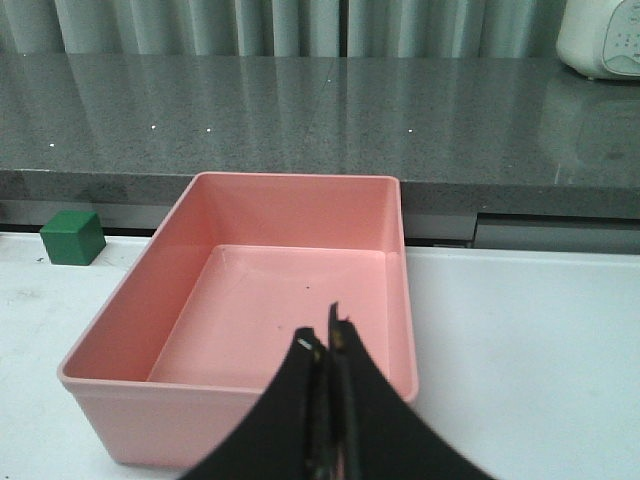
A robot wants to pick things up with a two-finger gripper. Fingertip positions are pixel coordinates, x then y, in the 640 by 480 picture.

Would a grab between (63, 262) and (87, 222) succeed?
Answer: No

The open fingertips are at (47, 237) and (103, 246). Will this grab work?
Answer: Yes

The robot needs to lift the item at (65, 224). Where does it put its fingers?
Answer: [[32, 250], [107, 245]]

